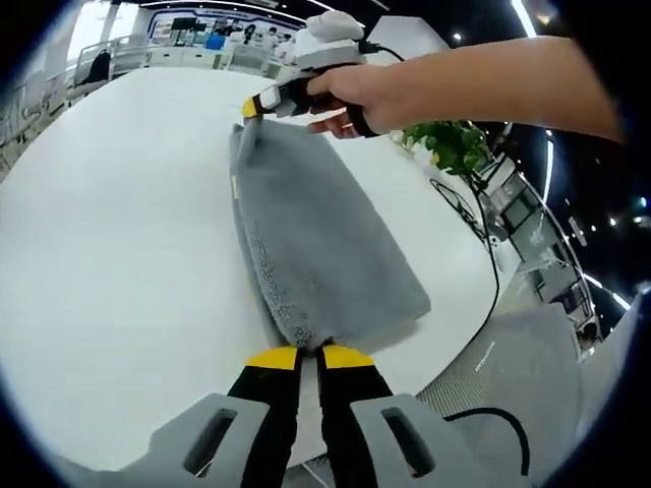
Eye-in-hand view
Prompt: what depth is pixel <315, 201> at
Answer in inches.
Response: 8.9 in from the camera.

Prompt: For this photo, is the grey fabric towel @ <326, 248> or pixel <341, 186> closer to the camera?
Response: The grey fabric towel @ <326, 248> is closer to the camera.

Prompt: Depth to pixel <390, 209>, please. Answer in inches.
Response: Approximately 13.8 in.

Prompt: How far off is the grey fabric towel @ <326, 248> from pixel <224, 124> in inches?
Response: Estimated: 11.7 in.

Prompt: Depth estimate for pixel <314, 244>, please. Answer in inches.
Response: Around 7.4 in.

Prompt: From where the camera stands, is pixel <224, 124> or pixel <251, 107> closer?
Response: Should be pixel <251, 107>.

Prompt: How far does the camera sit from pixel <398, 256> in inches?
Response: 8.9 in or so.

